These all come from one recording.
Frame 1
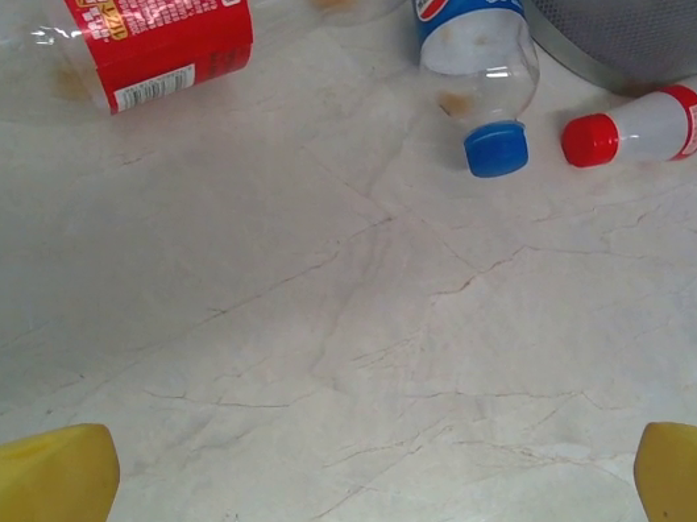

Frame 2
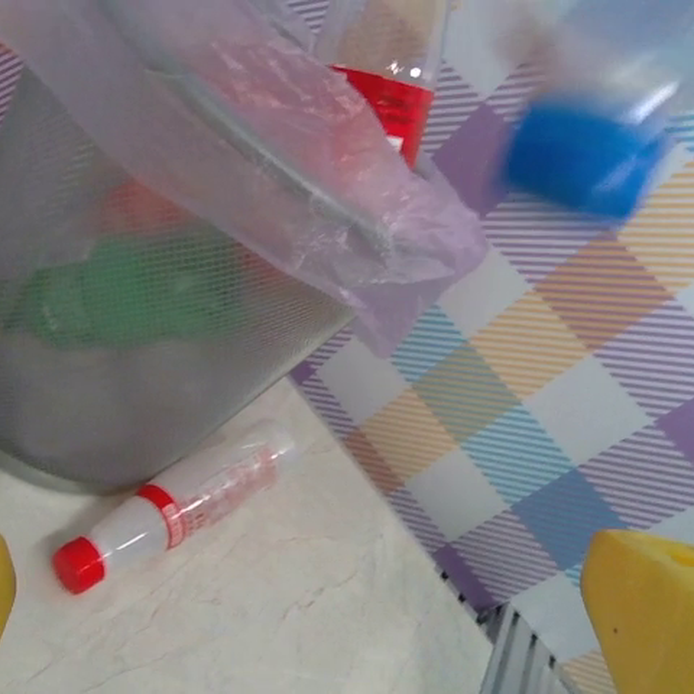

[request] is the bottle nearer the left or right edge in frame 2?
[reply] left
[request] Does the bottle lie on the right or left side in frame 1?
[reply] right
